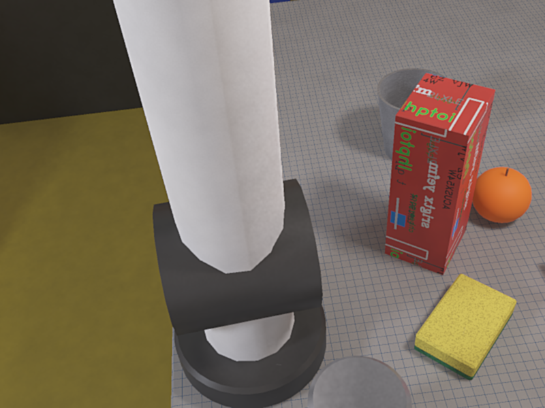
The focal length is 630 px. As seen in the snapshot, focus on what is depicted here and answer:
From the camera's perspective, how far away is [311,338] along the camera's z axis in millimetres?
574

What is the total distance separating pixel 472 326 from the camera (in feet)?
1.913

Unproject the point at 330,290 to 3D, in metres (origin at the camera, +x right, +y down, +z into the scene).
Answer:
(0.059, 0.090, 0.653)

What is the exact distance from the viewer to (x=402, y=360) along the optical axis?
1.937 ft

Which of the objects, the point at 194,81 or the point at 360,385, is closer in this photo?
the point at 194,81

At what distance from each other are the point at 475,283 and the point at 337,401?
23.5cm

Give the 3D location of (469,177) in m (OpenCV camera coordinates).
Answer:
(0.186, -0.025, 0.598)

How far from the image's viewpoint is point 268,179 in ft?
1.384

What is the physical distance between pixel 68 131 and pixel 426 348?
1.941 m

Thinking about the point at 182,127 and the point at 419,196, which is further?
the point at 419,196

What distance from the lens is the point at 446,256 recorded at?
0.634 metres

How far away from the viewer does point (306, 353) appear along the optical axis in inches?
22.17

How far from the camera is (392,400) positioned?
44.6 cm

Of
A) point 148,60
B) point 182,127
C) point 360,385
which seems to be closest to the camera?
point 148,60

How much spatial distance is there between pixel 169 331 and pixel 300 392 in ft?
3.637

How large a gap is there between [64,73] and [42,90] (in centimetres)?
11.4

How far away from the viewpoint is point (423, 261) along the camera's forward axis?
0.657 metres

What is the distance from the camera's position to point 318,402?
1.473 feet

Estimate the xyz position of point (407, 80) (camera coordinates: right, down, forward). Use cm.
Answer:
(16.5, -15.1, 77.4)

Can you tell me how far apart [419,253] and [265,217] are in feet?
0.875

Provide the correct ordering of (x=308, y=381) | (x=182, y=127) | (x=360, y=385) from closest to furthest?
1. (x=182, y=127)
2. (x=360, y=385)
3. (x=308, y=381)

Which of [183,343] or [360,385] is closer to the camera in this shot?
[360,385]

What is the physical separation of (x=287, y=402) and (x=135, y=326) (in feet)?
3.787
